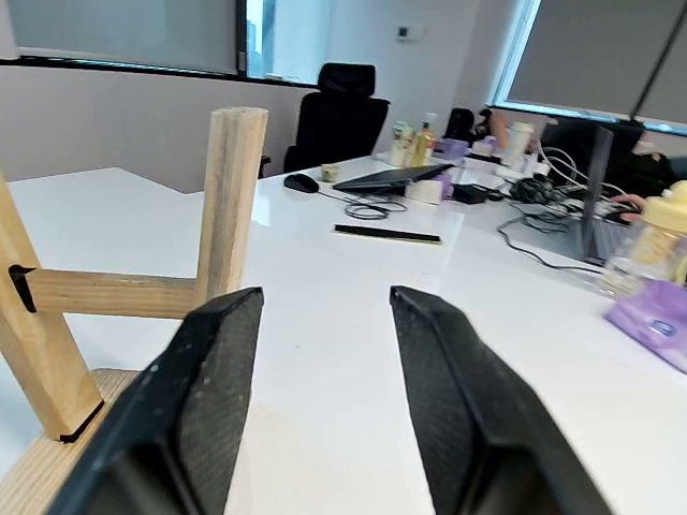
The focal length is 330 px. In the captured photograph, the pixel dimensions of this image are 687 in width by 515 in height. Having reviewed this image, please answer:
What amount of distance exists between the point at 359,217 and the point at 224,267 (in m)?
0.54

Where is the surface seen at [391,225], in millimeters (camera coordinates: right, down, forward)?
(106, -99, 643)

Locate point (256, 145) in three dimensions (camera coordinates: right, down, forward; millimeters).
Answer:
(-33, -53, 131)

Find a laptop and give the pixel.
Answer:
(392, 177)

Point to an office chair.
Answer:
(345, 114)

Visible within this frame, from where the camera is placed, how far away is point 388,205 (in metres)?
0.75

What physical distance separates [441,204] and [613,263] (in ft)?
1.25

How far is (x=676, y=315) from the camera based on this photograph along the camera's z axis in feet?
1.18

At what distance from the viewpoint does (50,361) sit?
7.02 inches

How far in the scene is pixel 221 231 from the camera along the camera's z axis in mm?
140

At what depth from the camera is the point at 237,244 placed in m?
0.15

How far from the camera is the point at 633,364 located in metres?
0.35

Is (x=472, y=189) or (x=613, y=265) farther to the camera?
(x=472, y=189)

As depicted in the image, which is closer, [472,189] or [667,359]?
[667,359]

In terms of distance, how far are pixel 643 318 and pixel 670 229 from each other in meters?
0.15

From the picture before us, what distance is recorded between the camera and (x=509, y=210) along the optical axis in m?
0.81

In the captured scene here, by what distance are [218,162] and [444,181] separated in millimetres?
798

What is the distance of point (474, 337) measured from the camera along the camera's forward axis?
67mm

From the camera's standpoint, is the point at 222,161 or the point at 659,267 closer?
the point at 222,161
